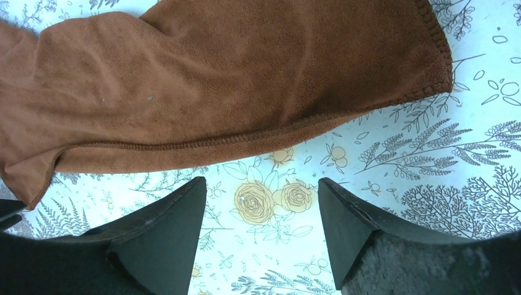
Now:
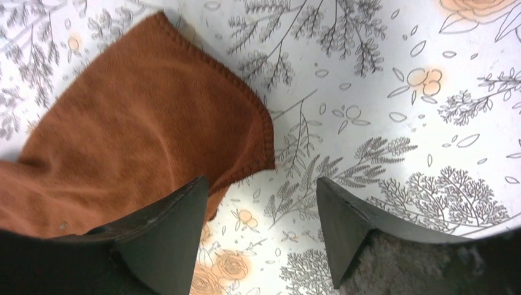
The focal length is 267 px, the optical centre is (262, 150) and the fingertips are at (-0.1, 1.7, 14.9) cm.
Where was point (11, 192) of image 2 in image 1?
[118, 46]
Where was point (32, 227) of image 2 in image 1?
[120, 89]
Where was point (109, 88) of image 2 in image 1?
out of view
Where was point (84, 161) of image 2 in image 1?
[208, 39]
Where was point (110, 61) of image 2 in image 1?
out of view
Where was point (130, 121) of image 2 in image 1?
[278, 10]
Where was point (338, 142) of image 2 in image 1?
[477, 113]
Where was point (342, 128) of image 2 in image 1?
[488, 101]
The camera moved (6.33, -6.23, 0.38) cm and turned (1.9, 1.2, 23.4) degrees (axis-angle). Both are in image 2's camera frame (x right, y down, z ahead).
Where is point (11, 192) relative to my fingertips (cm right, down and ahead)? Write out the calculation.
Same point in image 1: (118, 46)
Lens distortion: small
With the camera's turn undone = (118, 46) rotated by (-1.9, -1.2, -23.4) degrees = (84, 121)
Parallax in x = 84 - 11 = 73 px
Pixels from centre = 84 - 262 = -178 px
Depth = (focal length * move right - pixels from centre * move ahead) / parallax = (267 * 6.33 - (-178) * 0.38) / 73 = (1690.11 - (-67.64)) / 73 = 1757.75 / 73 = 24.1 cm
Right of the camera ≈ -23.0 cm
Down from the camera ≈ 3.8 cm
Offset = (right, down, depth) - fingertips = (-23.0, 3.8, 24.1) - (-0.1, 1.7, 14.9) = (-22.9, 2.1, 9.2) cm
Between the fingers? no
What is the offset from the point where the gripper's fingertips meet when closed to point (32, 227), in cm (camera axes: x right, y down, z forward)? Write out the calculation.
Same point in image 1: (120, 89)
Lens distortion: small
With the camera's turn undone = (120, 89) rotated by (-1.9, -1.2, -23.4) degrees = (102, 160)
Parallax in x = 102 - 32 = 70 px
Pixels from centre = 102 - 262 = -160 px
Depth = (focal length * move right - pixels from centre * move ahead) / parallax = (267 * 6.33 - (-160) * 0.38) / 70 = (1690.11 - (-60.8)) / 70 = 1750.91 / 70 = 25.0 cm
Right of the camera ≈ -21.8 cm
Down from the camera ≈ 7.2 cm
Offset = (right, down, depth) - fingertips = (-21.8, 7.2, 25.0) - (-0.1, 1.7, 14.9) = (-21.7, 5.5, 10.1) cm
Between the fingers? no
